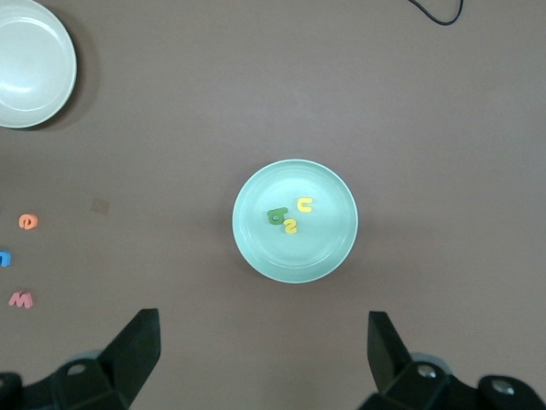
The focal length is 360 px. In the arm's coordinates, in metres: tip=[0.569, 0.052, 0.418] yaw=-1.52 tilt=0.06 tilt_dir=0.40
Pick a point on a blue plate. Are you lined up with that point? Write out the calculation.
Blue plate: at (295, 213)
Going straight down, the gripper lands at: (287, 212)
Offset right in the image ≈ 0.013 m
Offset up in the image ≈ -0.001 m
Image right, in the arm's axes = (cos(yaw), sin(yaw)) = (cos(-1.52), sin(-1.52)) = (0.051, -0.999)
Image up, in the arm's axes = (-sin(yaw), cos(yaw)) = (0.999, 0.051)
Move = offset right · image right + offset up · image up = 0.013 · (0.051, -0.999) + (-0.001) · (0.999, 0.051) = (0.000, -0.013) m
Target = tip + move = (0.569, 0.052) + (0.000, -0.013) = (0.569, 0.039) m
Length of the move = √(0.000² + (-0.013)²) = 0.013 m
Lined up (within 0.02 m)? 0.013 < 0.02, so yes
